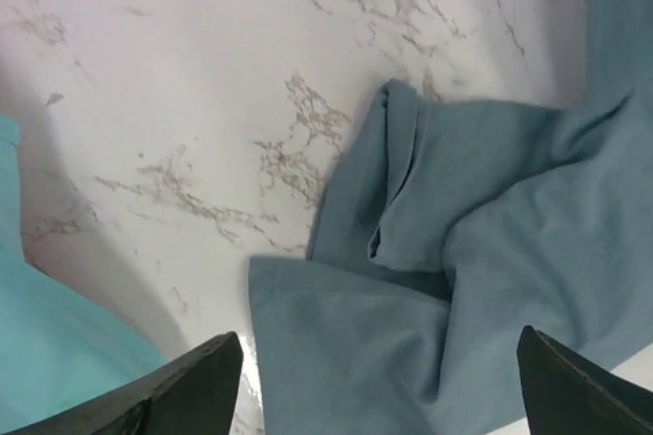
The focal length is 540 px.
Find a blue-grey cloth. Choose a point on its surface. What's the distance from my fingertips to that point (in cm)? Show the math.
Where the fingertips would meet: at (376, 344), depth ≈ 14.9 cm
Blue-grey cloth: at (476, 221), depth ≈ 35.3 cm
Ahead = object depth − fingertip depth = 35.3 − 14.9 = 20.4 cm
Right of the fingertips ≈ 6.3 cm
Down from the fingertips ≈ -5.6 cm
Distance = √(ahead² + right² + down²) = √(20.4² + 6.3² + (-5.6)²) = 22.1 cm
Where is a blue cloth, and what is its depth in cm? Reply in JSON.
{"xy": [27, 349], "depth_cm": 25.6}
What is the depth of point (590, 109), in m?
0.325
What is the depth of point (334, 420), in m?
0.362
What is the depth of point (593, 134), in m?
0.330
